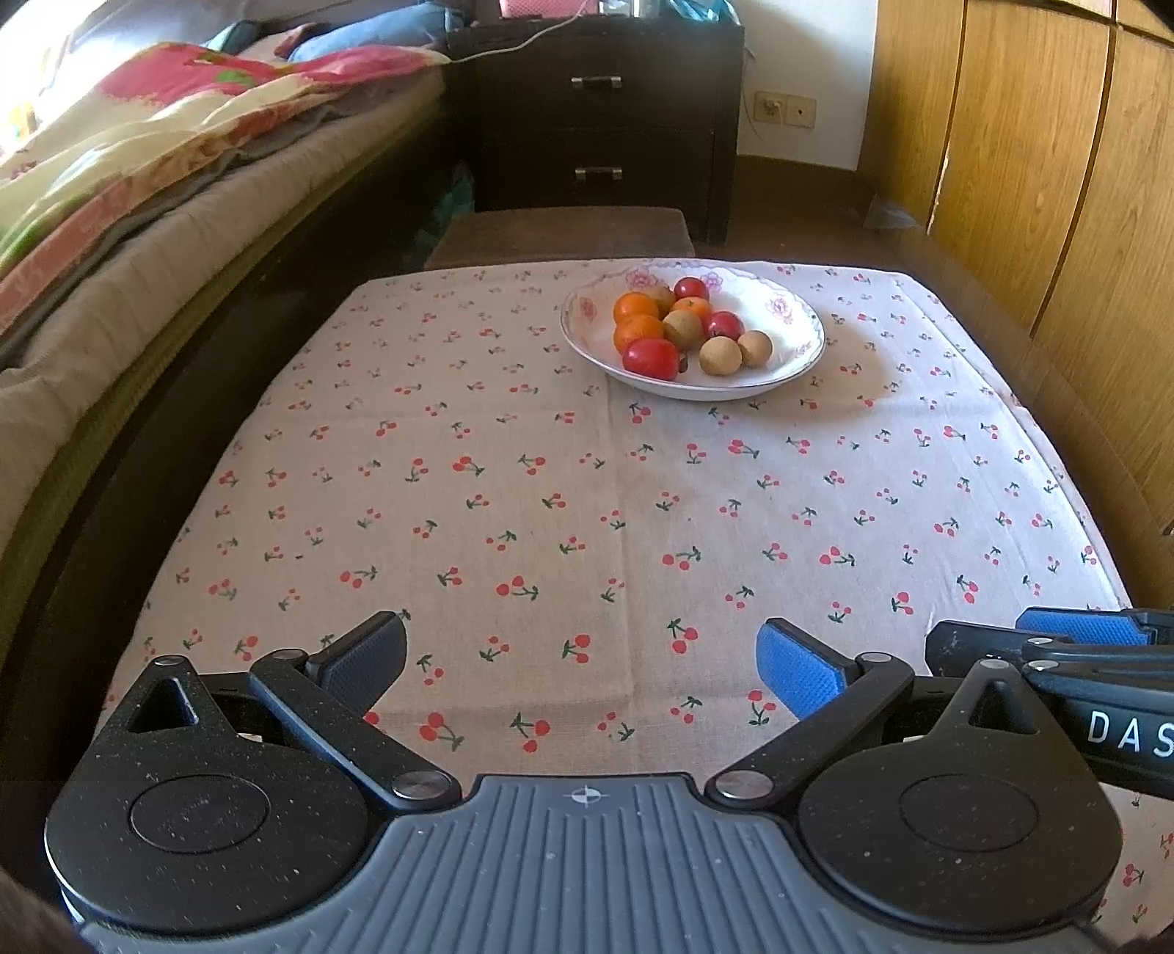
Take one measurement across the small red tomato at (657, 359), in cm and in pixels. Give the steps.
Physical size: about 3.4 cm
Edges: (622, 359), (678, 359)
Apparent size = 678 - 622 = 56 px
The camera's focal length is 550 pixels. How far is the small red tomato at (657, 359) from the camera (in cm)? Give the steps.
Depth = focal length * physical size / apparent size = 550 * 3.4 / 56 = 33.4 cm
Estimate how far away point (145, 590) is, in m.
0.246
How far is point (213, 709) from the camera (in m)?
0.068
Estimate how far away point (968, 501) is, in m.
0.277
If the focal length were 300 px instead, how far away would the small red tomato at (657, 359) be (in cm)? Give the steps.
Depth = focal length * physical size / apparent size = 300 * 3.4 / 56 = 18.2 cm
